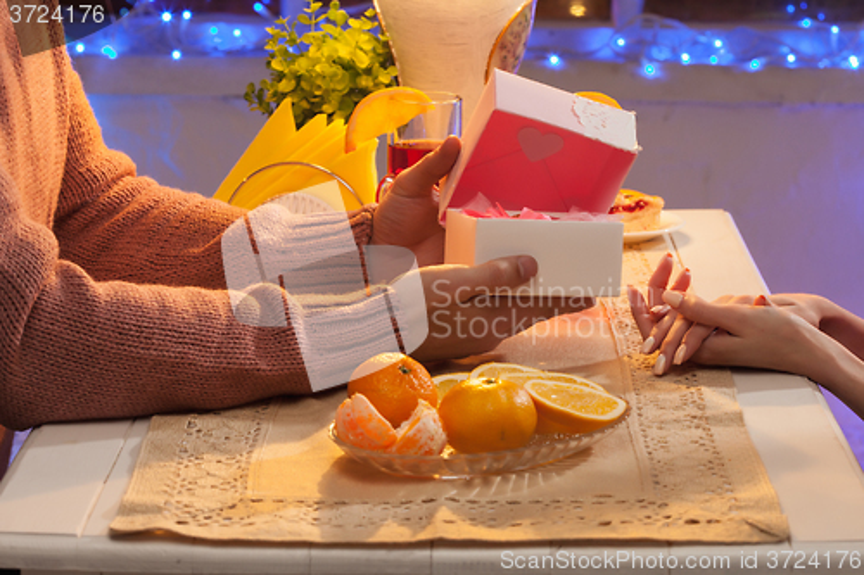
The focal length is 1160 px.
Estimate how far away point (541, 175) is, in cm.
105.0
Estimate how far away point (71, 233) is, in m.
1.126
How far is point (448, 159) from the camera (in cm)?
106.0
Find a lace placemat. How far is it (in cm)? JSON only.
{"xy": [557, 499], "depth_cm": 76.4}
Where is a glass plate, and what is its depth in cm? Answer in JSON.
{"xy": [479, 458], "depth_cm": 77.3}
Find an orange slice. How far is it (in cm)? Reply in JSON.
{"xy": [553, 379], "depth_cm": 87.9}
